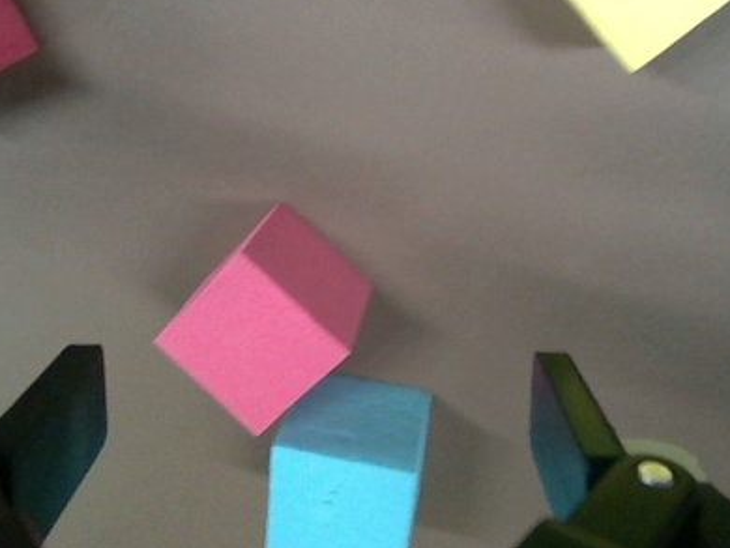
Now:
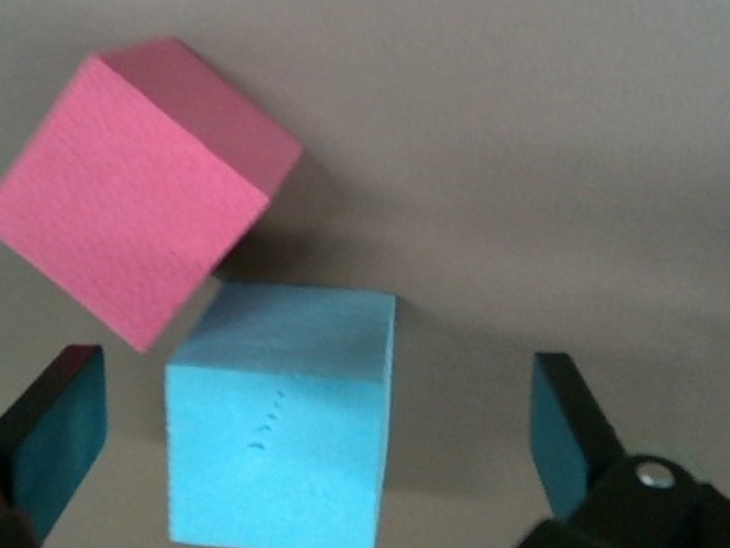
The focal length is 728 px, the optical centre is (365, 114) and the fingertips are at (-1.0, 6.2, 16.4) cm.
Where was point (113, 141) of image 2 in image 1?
[247, 305]
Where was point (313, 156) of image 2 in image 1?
[378, 291]
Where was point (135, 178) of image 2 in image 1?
[261, 330]
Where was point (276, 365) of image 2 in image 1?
[344, 450]
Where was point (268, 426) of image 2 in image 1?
[337, 490]
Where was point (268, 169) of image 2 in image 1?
[348, 320]
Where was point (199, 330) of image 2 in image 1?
[293, 417]
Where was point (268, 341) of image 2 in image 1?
[340, 430]
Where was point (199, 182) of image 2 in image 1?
[302, 336]
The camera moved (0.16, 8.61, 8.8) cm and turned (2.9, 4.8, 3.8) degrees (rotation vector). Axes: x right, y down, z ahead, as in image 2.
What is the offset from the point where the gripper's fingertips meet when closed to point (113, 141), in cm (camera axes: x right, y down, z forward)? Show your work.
In image 1: (247, 305)
Lens distortion: small
Corrected for the turn = (247, 305) rotated by (-2.9, -4.8, -3.8) degrees = (196, 358)
Parallax in y = 358 − 141 = 217 px
Pixels from centre = 358 − 114 = 244 px
Depth = (focal length × move down − pixels from centre × move ahead) ÷ parallax = (728 × 8.61 − 244 × 8.8) ÷ 217 = (6268.08 − 2147.2) ÷ 217 = 4120.88 ÷ 217 = 19.0 cm
Right of the camera = (x − centre x) × depth ÷ focal length = (113 − 365) × 19.0 ÷ 728 = -6.6 cm
Down from the camera = (y − centre y) × depth ÷ focal length = (141 − 114) × 19.0 ÷ 728 = 0.7 cm
Offset = (right, down, depth) − fingertips = (-6.6, 0.7, 19.0) − (-1.0, 6.2, 16.4) = (-5.6, -5.5, 2.6) cm
Would closing now pinch that exact spot? no
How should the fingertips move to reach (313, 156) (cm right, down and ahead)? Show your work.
In image 1: (378, 291)
Lens distortion: small
Corrected for the turn = (378, 291) rotated by (-2.9, -4.8, -3.8) degrees = (330, 332)
Parallax in y = 332 − 156 = 176 px
Pixels from centre = 332 − 114 = 218 px
Depth = (focal length × move down − pixels from centre × move ahead) ÷ parallax = (728 × 8.61 − 218 × 8.8) ÷ 176 = (6268.08 − 1918.4) ÷ 176 = 4349.68 ÷ 176 = 24.7 cm
Right of the camera = (x − centre x) × depth ÷ focal length = (313 − 365) × 24.7 ÷ 728 = -1.8 cm
Down from the camera = (y − centre y) × depth ÷ focal length = (156 − 114) × 24.7 ÷ 728 = 1.4 cm
Offset = (right, down, depth) − fingertips = (-1.8, 1.4, 24.7) − (-1.0, 6.2, 16.4) = (-0.8, -4.8, 8.3) cm
Would closing now pinch that exact spot? no
